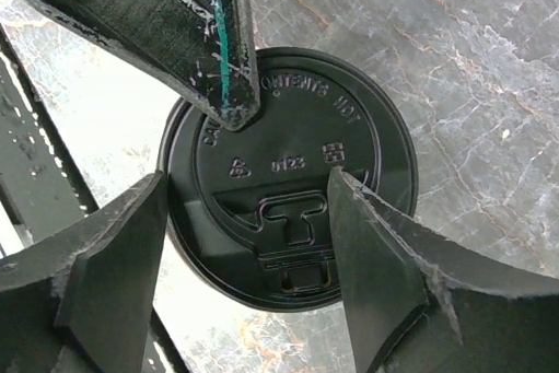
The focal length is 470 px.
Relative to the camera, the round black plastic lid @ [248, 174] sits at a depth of 15.7 cm.
